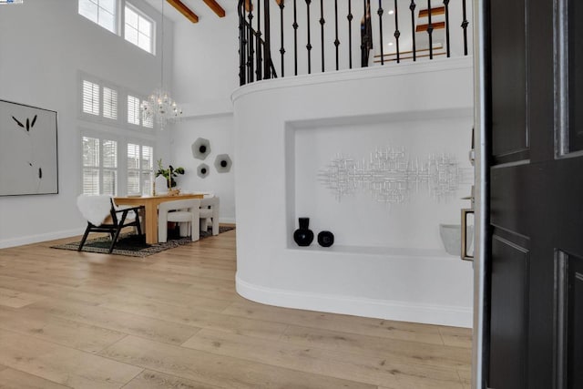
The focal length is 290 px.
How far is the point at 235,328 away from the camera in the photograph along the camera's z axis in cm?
194

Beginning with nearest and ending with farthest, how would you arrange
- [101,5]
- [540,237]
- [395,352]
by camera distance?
[540,237] < [395,352] < [101,5]

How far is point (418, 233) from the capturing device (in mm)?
2328

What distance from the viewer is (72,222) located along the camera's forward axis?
5539mm

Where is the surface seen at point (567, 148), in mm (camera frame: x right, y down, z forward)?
(431, -71, 460)

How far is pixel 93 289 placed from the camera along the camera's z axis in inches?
105

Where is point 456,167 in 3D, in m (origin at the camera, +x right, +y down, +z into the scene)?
(1.26, -0.21, 2.25)

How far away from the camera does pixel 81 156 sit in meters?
5.69

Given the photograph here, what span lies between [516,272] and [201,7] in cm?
881

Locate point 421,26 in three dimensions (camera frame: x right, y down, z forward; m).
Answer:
(3.08, -3.98, 6.98)

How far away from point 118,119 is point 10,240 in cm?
313

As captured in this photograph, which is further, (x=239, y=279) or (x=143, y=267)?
(x=143, y=267)

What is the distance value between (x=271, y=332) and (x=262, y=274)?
21.7 inches

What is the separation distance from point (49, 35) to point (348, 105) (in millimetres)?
5856

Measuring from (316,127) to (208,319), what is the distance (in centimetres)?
171

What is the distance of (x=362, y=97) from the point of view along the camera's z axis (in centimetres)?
211

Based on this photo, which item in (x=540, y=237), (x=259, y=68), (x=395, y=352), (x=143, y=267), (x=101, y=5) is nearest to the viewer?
(x=540, y=237)

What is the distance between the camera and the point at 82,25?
5.70 metres

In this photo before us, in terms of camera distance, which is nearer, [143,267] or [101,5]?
[143,267]

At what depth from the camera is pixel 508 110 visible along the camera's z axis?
663 mm

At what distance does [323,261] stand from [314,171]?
2.50 feet

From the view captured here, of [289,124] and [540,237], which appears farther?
[289,124]

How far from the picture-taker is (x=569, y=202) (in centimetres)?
44
